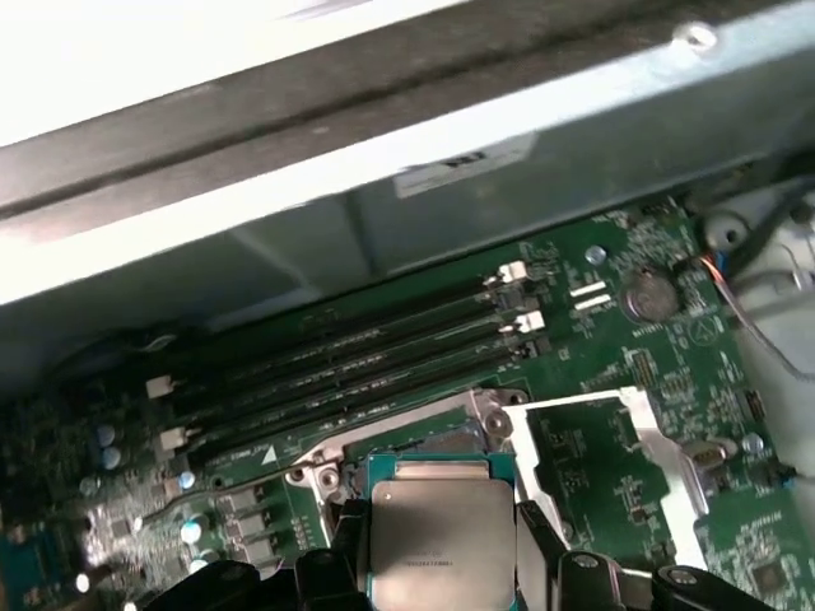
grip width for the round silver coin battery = 1 inch
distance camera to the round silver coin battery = 8 inches
